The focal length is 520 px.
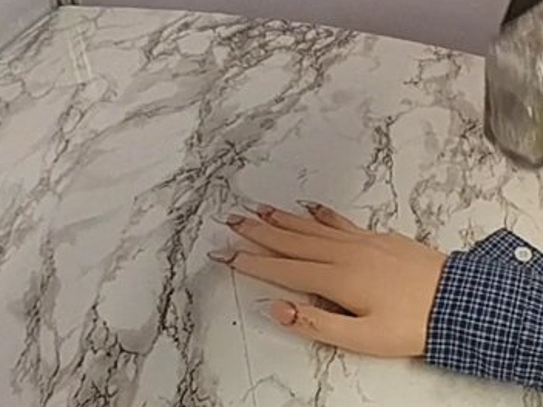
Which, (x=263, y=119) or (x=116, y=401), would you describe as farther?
(x=263, y=119)

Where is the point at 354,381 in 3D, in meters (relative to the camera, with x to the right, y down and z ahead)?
(0.046, 0.101, 0.282)

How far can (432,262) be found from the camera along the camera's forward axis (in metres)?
0.297

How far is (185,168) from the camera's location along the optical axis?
415 mm

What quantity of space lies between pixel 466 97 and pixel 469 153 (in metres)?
0.087

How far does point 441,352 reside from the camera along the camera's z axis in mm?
270

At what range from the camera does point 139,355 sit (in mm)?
301

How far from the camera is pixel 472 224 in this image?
0.361m

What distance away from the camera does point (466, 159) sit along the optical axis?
0.411 m

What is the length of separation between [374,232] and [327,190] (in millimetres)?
69

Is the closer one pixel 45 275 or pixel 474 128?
pixel 45 275

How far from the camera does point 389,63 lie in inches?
20.37

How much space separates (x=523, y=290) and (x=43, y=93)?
0.486m

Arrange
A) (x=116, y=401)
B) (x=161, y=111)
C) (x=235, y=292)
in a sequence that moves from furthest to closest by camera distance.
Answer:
(x=161, y=111)
(x=235, y=292)
(x=116, y=401)

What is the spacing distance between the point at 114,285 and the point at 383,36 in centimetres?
40.2

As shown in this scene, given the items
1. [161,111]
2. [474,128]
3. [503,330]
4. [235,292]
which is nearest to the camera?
[503,330]

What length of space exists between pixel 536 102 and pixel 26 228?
382 mm

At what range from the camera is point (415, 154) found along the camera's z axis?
0.416 metres

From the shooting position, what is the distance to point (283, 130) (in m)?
0.444

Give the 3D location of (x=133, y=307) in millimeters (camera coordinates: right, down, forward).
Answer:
(-90, 65, 325)

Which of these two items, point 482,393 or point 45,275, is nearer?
point 482,393

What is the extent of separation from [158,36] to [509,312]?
1.597ft

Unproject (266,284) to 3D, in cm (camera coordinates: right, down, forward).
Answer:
(-0.4, 5.2, 33.2)
